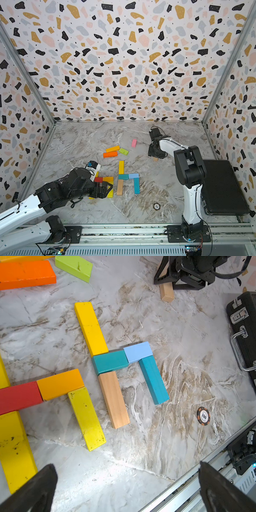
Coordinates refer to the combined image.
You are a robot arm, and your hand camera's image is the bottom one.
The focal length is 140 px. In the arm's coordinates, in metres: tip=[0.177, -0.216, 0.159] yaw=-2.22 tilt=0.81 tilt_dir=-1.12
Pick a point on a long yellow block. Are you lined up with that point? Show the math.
Long yellow block: at (91, 329)
Where the gripper would land if lowered vertically: (88, 445)
Gap right in the picture ≈ -0.006 m, ignoring height (the point only appears right of the landing spot because of the viewpoint)
Gap up in the picture ≈ 0.179 m
Picture right, in the arm's axes = (cos(yaw), sin(yaw)) = (cos(-2.22), sin(-2.22)) = (-0.605, -0.797)
Picture up, in the arm's axes = (-sin(yaw), cos(yaw)) = (0.797, -0.605)
Move = gap right * picture right + gap up * picture up = -0.006 * (-0.605, -0.797) + 0.179 * (0.797, -0.605) = (0.146, -0.104) m
Goal = tip + move = (0.177, -0.216) + (0.146, -0.104) = (0.323, -0.320) m
Length of the move = sqrt(0.146^2 + (-0.104)^2) = 0.179 m
Lined up (within 0.02 m)? 0.179 >= 0.02, so no
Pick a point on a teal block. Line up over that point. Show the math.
Teal block: at (109, 361)
Where the gripper would land if lowered vertically: (88, 445)
Gap right in the picture ≈ 0.028 m
Gap up in the picture ≈ 0.128 m
Picture right, in the arm's axes = (cos(yaw), sin(yaw)) = (cos(-2.22), sin(-2.22)) = (-0.605, -0.797)
Picture up, in the arm's axes = (-sin(yaw), cos(yaw)) = (0.797, -0.605)
Move = gap right * picture right + gap up * picture up = 0.028 * (-0.605, -0.797) + 0.128 * (0.797, -0.605) = (0.085, -0.100) m
Goal = tip + move = (0.177, -0.216) + (0.085, -0.100) = (0.262, -0.316) m
Length of the move = sqrt(0.085^2 + (-0.100)^2) = 0.131 m
Lined up before moving (within 0.02 m)? 0.131 >= 0.02, so no
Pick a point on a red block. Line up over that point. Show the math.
Red block: at (11, 399)
Where the gripper would land if lowered vertically: (88, 445)
Gap right in the picture ≈ -0.101 m
Gap up in the picture ≈ 0.059 m
Picture right, in the arm's axes = (cos(yaw), sin(yaw)) = (cos(-2.22), sin(-2.22)) = (-0.605, -0.797)
Picture up, in the arm's axes = (-sin(yaw), cos(yaw)) = (0.797, -0.605)
Move = gap right * picture right + gap up * picture up = -0.101 * (-0.605, -0.797) + 0.059 * (0.797, -0.605) = (0.108, 0.045) m
Goal = tip + move = (0.177, -0.216) + (0.108, 0.045) = (0.285, -0.171) m
Length of the move = sqrt(0.108^2 + 0.045^2) = 0.117 m
Lined up before moving (within 0.02 m)? 0.117 >= 0.02, so no
